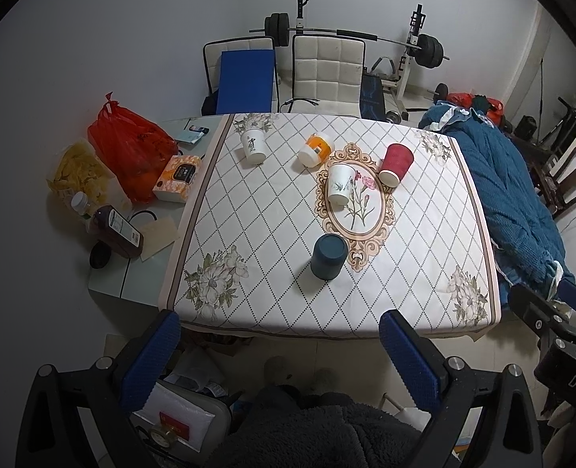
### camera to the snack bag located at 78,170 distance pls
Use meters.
Along the camera's viewing axis, the snack bag located at 78,170 is 0.403 m out.

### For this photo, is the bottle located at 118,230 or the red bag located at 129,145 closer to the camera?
Depth-wise, of the bottle located at 118,230 and the red bag located at 129,145, the nearer is the bottle.

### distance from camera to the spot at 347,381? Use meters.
The depth at the spot at 347,381 is 1.032 m.

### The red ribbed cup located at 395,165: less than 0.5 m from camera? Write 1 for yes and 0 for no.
0

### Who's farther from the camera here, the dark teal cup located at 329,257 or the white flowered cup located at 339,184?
Given the dark teal cup located at 329,257 and the white flowered cup located at 339,184, the farther one from the lens is the white flowered cup.

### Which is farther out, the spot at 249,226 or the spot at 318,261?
Of the spot at 249,226 and the spot at 318,261, the camera is farther from the spot at 249,226.

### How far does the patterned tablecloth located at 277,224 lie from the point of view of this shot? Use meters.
The depth of the patterned tablecloth located at 277,224 is 0.597 m.

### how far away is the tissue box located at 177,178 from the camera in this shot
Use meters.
From the lens, the tissue box located at 177,178 is about 0.609 m away.

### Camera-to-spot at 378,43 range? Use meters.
From the viewpoint of this photo, the spot at 378,43 is 1.686 m away.

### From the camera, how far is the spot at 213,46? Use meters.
The depth of the spot at 213,46 is 1.025 m.

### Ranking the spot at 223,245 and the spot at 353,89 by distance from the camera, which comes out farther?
From the camera's viewpoint, the farther of the spot at 223,245 and the spot at 353,89 is the spot at 353,89.

